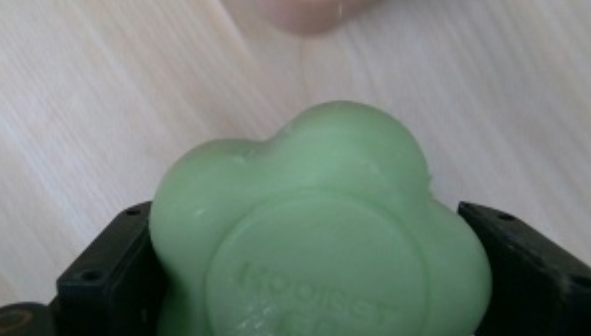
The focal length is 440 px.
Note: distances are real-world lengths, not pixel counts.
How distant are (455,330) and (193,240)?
0.139 ft

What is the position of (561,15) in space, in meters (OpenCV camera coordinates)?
(0.092, -0.053, 0.161)

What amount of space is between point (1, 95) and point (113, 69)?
42 millimetres

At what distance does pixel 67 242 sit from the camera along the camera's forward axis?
0.15m

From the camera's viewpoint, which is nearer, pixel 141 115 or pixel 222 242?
pixel 222 242

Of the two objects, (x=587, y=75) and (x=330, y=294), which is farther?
(x=587, y=75)

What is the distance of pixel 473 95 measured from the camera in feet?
0.52

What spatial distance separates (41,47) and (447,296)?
0.15 m

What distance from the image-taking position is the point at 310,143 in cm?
6.7

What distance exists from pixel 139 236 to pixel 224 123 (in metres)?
0.09

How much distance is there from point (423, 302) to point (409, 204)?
0.01 metres

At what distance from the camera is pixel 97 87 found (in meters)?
0.15

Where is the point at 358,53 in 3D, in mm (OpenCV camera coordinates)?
(22, -40, 157)

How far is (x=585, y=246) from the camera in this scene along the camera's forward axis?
0.16 metres

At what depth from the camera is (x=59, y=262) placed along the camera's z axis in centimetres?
15.3

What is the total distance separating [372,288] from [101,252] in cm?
4.3

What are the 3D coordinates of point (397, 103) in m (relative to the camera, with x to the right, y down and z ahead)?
(0.036, -0.022, 0.158)

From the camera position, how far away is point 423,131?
159 millimetres

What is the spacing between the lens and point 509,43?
0.16m

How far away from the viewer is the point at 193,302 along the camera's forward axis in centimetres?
6.7
